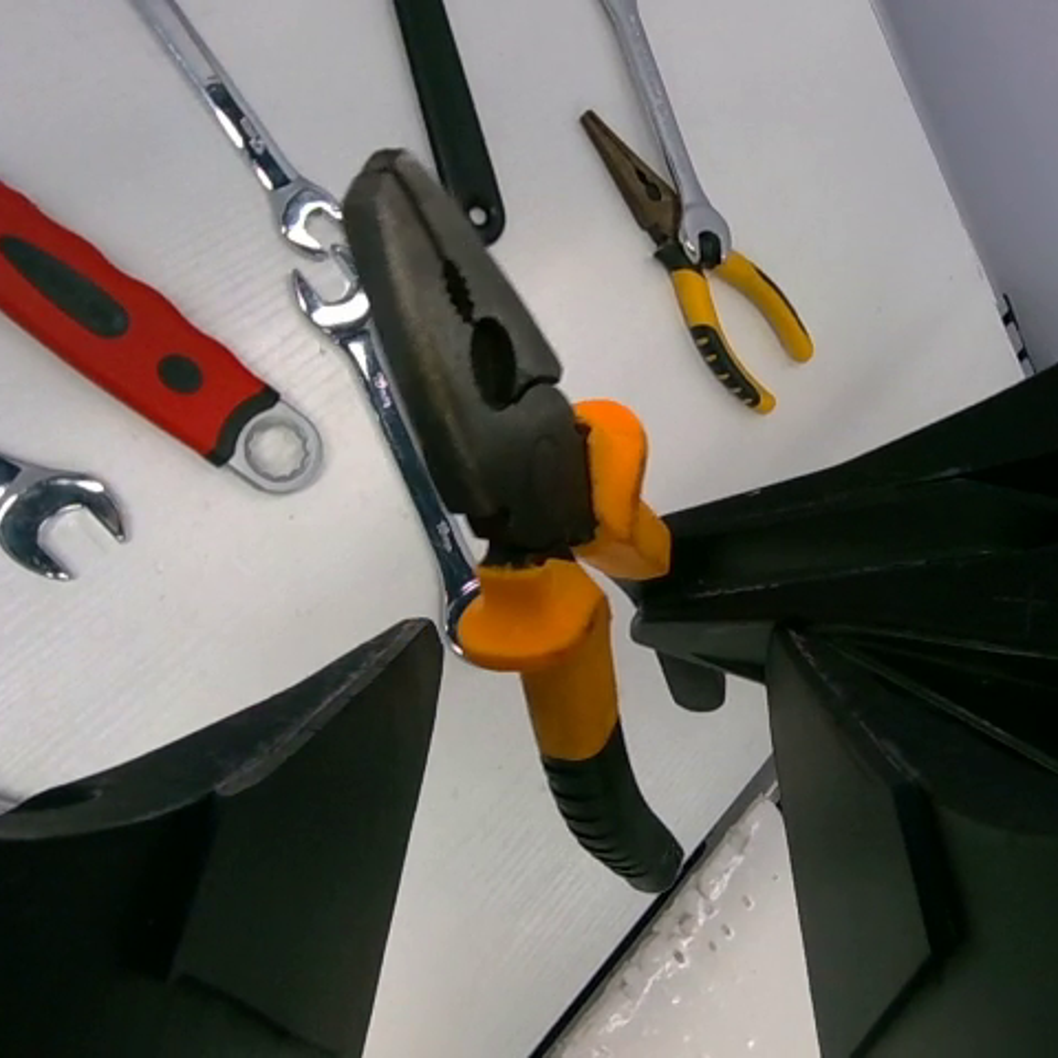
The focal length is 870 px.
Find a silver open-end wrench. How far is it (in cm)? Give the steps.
Position in the image: (18, 497)
Endpoints: (4, 549), (34, 467)
Size in the image = √((34 − 4)² + (549 − 467)²) = 87 px
Actual size ≈ 2.7 cm
Depth = focal length × actual size / size in the image = 870 × 2.7 / 87 = 27.0 cm
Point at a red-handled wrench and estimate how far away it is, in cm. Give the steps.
Position in the image: (93, 314)
Endpoints: (80, 369), (142, 283)
Size in the image = √((142 − 80)² + (369 − 283)²) = 106 px
Actual size ≈ 3.3 cm
Depth = focal length × actual size / size in the image = 870 × 3.3 / 106 = 27.1 cm
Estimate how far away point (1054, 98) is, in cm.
50.2
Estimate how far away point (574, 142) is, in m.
0.38
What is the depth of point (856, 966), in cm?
8.9
